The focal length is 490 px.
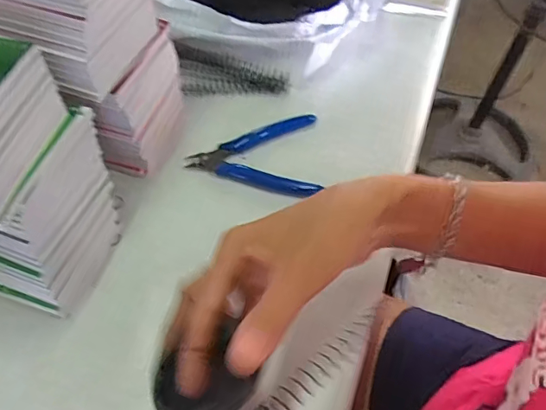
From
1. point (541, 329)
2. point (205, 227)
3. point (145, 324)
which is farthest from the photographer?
point (205, 227)

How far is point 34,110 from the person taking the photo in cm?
27.8

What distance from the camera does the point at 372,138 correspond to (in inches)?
17.82

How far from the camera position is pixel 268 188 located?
415 millimetres

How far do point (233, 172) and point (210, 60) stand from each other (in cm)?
14.2

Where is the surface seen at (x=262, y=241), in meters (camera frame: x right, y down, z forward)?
(-0.006, 0.020, 0.270)

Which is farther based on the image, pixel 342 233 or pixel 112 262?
pixel 112 262

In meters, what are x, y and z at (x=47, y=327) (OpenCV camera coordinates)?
(-0.164, 0.089, 0.354)

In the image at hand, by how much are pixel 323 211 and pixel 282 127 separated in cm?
20.0

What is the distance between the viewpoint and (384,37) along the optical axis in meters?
0.514

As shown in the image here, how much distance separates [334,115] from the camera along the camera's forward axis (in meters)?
0.466

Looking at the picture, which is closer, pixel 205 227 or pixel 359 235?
pixel 359 235

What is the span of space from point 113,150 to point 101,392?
0.186 m

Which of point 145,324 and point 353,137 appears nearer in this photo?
point 145,324

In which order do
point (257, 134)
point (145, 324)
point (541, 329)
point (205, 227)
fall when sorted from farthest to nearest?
1. point (257, 134)
2. point (205, 227)
3. point (145, 324)
4. point (541, 329)

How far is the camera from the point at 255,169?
0.420 metres

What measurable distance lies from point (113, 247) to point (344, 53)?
298 millimetres

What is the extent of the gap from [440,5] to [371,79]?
0.472 ft

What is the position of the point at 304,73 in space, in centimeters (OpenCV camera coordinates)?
(3.1, -12.9, 47.8)

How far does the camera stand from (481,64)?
135.0cm

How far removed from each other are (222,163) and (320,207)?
172 millimetres

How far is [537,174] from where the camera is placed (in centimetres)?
135.5

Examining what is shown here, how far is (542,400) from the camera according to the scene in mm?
235
